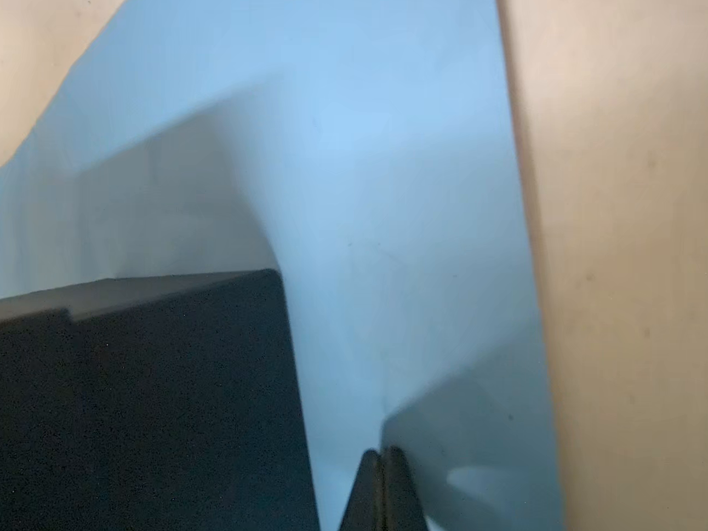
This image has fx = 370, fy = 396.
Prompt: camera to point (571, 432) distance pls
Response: 0.07 meters.

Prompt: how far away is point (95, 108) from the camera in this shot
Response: 0.18 meters.

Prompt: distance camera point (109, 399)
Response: 0.08 meters.

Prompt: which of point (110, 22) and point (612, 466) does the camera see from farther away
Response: Point (110, 22).

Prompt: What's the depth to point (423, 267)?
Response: 0.08 meters.

